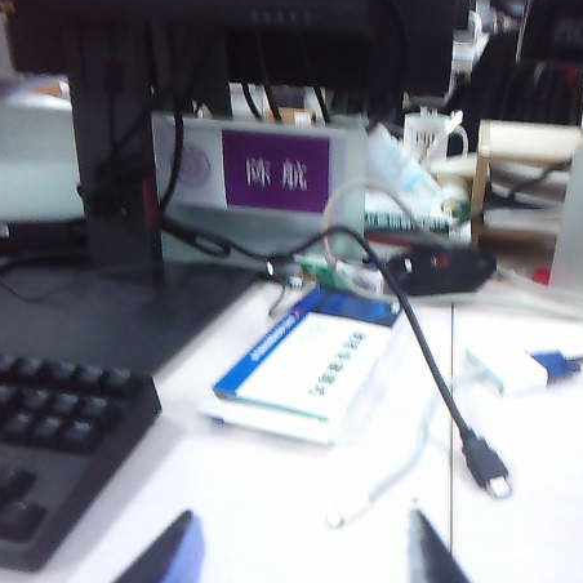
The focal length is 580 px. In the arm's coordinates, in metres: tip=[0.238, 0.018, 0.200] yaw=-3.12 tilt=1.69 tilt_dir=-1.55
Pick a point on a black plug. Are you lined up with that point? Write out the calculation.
Black plug: pixel (484, 462)
Spot straight below the gripper: below the picture
Offset right in the picture ≈ 0.088 m
Offset up in the picture ≈ 0.229 m
Picture right, in the arm's axes = (cos(yaw), sin(yaw)) = (cos(-3.12), sin(-3.12)) = (-1.000, -0.022)
Picture up, in the arm's axes = (-sin(yaw), cos(yaw)) = (0.022, -1.000)
Move = offset right × picture right + offset up × picture up = 0.088 × (-1.000, -0.022) + 0.229 × (0.022, -1.000) = (-0.083, -0.231) m
New position = tip + move = (0.238, 0.018) + (-0.083, -0.231) = (0.155, -0.213) m
Distance to move = √((-0.083)² + (-0.231)²) = 0.245 m
Lined up (within 0.02 m)? 0.245 ≥ 0.02, so no
